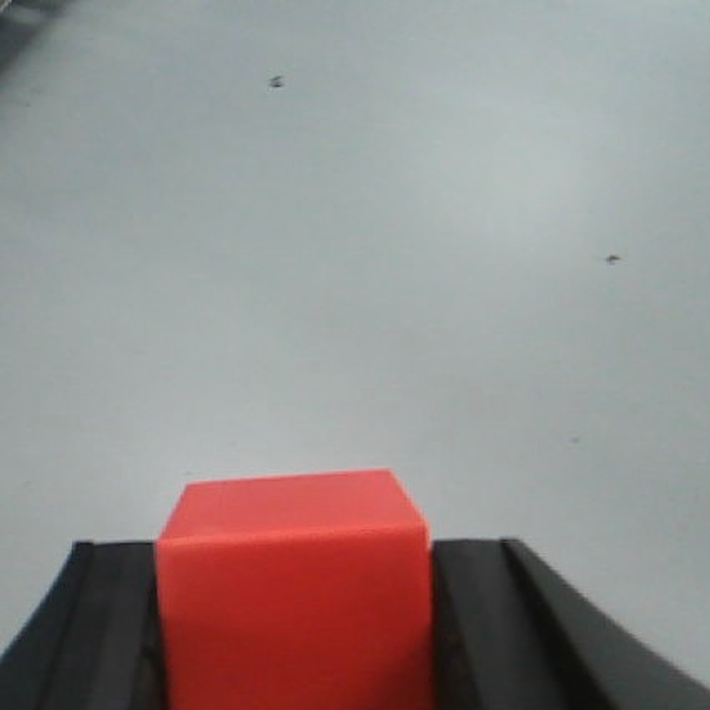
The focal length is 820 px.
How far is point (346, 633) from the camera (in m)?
0.099
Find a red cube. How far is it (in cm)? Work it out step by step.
Pixel: (296, 577)
Endpoints: (164, 642), (430, 623)
Span in the image = sqrt((430 - 164)^2 + (642 - 623)^2) = 267 px
True span: about 3.2 cm
Depth = focal length * true span / span in the image = 820 * 3.2 / 267 = 9.8 cm
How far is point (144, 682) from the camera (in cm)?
8.6
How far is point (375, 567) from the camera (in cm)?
9.7
